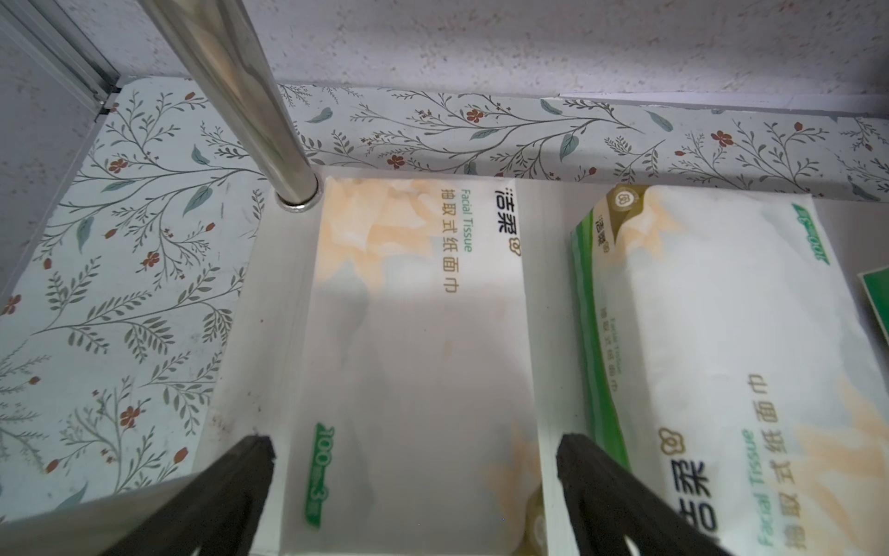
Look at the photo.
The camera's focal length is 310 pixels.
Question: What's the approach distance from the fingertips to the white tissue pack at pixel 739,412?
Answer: roughly 10 millimetres

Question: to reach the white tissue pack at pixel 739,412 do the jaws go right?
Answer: yes

